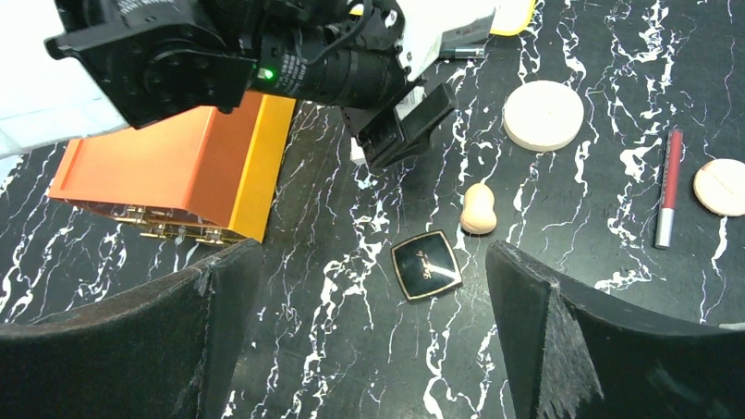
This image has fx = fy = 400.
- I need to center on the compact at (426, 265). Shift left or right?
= right
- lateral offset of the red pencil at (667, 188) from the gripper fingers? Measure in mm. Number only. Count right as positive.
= 295
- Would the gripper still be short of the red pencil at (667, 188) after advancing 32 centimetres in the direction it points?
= no
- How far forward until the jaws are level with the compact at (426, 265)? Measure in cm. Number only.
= 14.0
